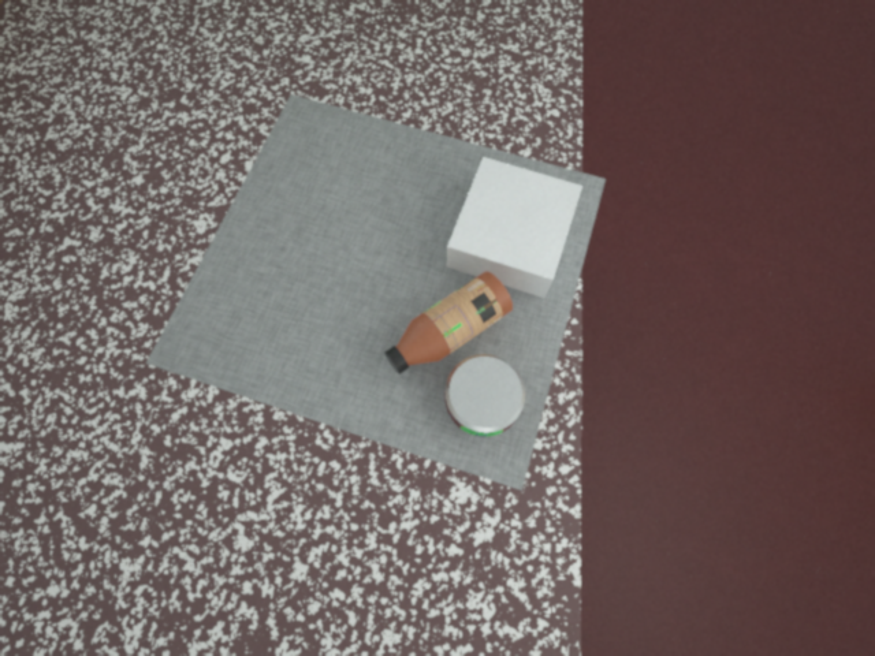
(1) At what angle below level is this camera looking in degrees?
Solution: 69
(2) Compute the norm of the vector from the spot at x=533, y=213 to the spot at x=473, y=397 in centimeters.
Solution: 23
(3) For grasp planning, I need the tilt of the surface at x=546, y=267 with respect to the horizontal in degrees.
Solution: 0
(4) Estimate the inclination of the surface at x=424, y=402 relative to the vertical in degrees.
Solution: 90
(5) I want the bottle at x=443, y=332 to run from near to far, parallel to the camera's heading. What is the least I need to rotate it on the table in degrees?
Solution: 54
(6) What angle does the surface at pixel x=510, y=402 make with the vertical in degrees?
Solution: 90
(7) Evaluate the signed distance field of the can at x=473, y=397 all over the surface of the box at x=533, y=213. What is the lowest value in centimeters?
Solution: 10
